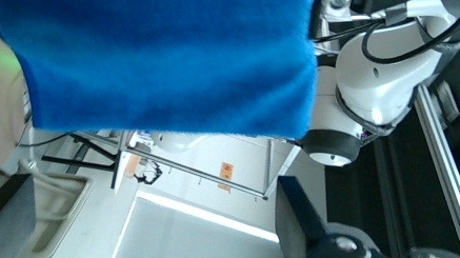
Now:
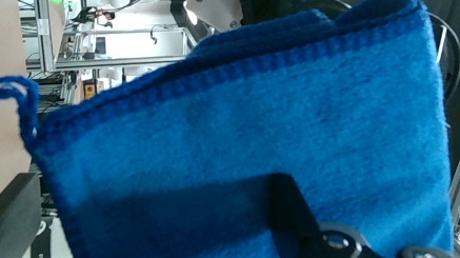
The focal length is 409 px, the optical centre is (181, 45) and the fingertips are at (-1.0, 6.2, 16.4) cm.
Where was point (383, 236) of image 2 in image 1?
[235, 70]
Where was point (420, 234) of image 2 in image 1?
[270, 81]
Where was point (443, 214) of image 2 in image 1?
[294, 73]
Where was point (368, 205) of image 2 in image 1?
[221, 38]
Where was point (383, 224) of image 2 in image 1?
[232, 58]
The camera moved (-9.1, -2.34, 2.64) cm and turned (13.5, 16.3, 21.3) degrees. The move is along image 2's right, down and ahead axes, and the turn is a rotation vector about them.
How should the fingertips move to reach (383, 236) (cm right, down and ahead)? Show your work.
Match in image 1: (235, 70)
Lens distortion: small
Without the rotation = (235, 70) rotated by (-13.5, -16.3, -21.3) degrees = (144, 168)
Disparity in x = 144 - 383 = -239 px
Pixels from centre = 144 - 181 = -37 px
Depth = (focal length · move right - pixels from centre · move ahead) / disparity = (409 · (-9.1) - (-37) · 2.64) / (-239) = (-3721.9 - (-97.68)) / (-239) = -3624.22 / (-239) = 15.2 cm
Right of the camera ≈ 7.7 cm
Down from the camera ≈ 7.1 cm
Offset = (right, down, depth) - fingertips = (7.7, 7.1, 15.2) - (-1.0, 6.2, 16.4) = (8.7, 0.9, -1.2) cm
Is that point where the fingertips would close? no
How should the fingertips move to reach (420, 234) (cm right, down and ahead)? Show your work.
Match in image 1: (270, 81)
Lens distortion: small
Without the rotation = (270, 81) rotated by (-13.5, -16.3, -21.3) degrees = (181, 164)
Disparity in x = 181 - 420 = -239 px
Pixels from centre = 181 - 181 = 0 px
Depth = (focal length · move right - pixels from centre · move ahead) / disparity = (409 · (-9.1) - 0 · 2.64) / (-239) = (-3721.9 - 0) / (-239) = -3721.9 / (-239) = 15.6 cm
Right of the camera = (x - centre x) · depth / focal length = (420 - 181) · 15.6 / 409 = 9.1 cm
Down from the camera = (y - centre y) · depth / focal length = (234 - 45) · 15.6 / 409 = 7.2 cm
Offset = (right, down, depth) - fingertips = (9.1, 7.2, 15.6) - (-1.0, 6.2, 16.4) = (10.1, 1.0, -0.8) cm
Is that point where the fingertips would close? no
